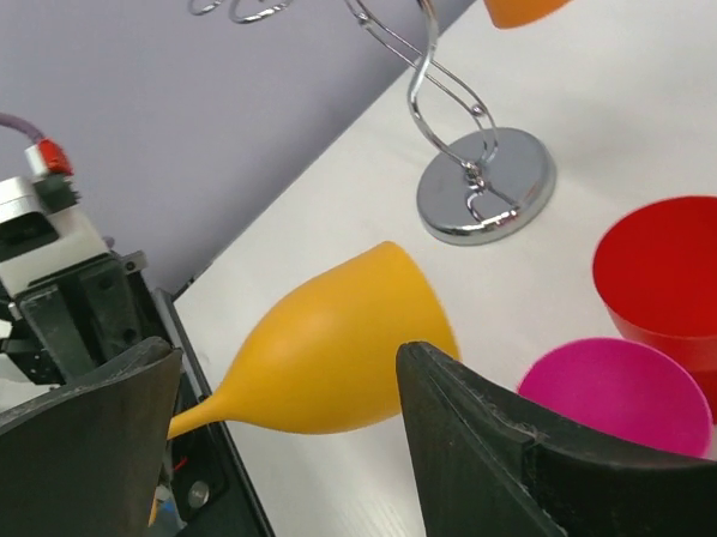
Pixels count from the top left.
If something struck the red cup at x=693, y=260 on its left as seen in the photo, would the red cup at x=693, y=260 move toward the edge or the middle of the frame?

The edge

If this photo were flipped left to right, which half would the pink cup at x=604, y=380 appear in, left or right?

Left

